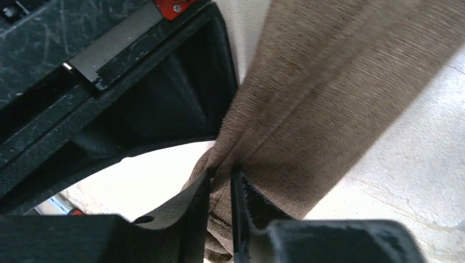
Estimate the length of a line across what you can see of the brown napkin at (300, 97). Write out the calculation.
Actual size ≈ 8.1 cm
Edge pixels: (255, 56), (362, 154)
Apparent size = √((362 - 255)² + (154 - 56)²) = 145 px
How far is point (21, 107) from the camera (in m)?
0.067
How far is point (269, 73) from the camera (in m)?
0.119
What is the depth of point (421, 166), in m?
0.123
